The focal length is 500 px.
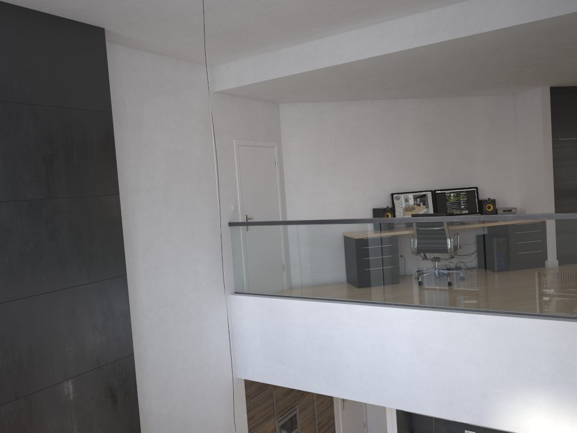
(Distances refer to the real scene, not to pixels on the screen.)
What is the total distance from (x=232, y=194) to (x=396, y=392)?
3.00 m

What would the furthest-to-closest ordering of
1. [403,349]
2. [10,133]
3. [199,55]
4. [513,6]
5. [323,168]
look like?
[323,168] > [199,55] > [403,349] > [513,6] > [10,133]

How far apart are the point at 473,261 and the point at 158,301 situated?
10.5 ft

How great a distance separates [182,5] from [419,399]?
422 centimetres

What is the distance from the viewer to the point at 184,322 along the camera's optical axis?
557 cm

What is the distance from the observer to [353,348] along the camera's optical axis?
5.32 meters

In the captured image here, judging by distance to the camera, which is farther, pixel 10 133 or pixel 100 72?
pixel 100 72

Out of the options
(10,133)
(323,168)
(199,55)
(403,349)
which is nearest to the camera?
(10,133)

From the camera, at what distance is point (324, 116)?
738 cm

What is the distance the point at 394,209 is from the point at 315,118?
5.90 feet

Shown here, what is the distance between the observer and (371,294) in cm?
526

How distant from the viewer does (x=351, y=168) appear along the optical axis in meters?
7.50

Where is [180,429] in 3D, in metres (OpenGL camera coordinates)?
(-1.19, -2.34, -5.47)

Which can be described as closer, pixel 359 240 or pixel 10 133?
pixel 10 133

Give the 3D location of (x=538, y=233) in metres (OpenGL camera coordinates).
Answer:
(2.17, -0.15, -4.33)

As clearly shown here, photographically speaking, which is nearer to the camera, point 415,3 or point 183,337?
point 415,3

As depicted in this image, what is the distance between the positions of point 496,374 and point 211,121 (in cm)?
410

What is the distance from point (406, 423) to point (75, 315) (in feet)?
17.4

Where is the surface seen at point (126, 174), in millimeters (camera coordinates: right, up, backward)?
(-1611, 418, -4971)

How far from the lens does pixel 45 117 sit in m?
3.95

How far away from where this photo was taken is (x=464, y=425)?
7.16 m

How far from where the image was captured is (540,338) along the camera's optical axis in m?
4.30

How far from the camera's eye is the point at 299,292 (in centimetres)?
576
